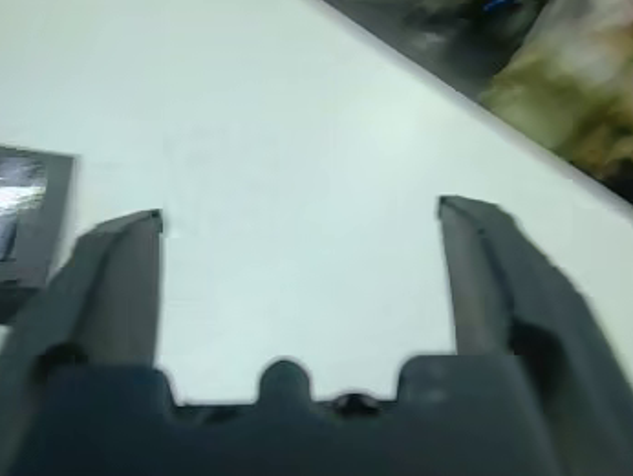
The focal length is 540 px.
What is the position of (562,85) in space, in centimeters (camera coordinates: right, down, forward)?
(101.3, -63.0, 227.3)

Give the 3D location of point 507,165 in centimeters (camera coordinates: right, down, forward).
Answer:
(19.7, -7.5, 56.8)

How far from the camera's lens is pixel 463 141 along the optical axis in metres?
0.583

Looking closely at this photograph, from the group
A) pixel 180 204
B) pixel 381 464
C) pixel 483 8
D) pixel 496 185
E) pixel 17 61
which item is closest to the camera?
pixel 381 464

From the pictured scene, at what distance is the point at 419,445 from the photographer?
0.053 m

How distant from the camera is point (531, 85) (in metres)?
2.339

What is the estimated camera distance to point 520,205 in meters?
0.504

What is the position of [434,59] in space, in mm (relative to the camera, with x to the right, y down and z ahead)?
(715, -1083, 3325)

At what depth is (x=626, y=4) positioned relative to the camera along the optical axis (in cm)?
254.0

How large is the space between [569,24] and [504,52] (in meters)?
1.621

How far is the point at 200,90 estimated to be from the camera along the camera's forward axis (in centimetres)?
49.1

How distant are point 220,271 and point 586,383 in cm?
26.3

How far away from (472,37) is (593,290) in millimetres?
4024

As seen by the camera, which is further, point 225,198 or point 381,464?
point 225,198

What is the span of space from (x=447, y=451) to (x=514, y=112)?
8.491ft

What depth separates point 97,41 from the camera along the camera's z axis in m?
0.507

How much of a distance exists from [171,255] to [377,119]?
31.5 centimetres

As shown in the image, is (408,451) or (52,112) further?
(52,112)

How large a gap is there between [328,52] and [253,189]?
1.134 ft

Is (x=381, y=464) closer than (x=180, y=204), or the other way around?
(x=381, y=464)

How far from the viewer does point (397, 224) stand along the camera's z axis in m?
0.417

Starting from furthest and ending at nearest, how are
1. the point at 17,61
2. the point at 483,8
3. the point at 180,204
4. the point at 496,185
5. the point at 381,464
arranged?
the point at 483,8 > the point at 496,185 > the point at 17,61 > the point at 180,204 > the point at 381,464

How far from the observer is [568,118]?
2311 mm
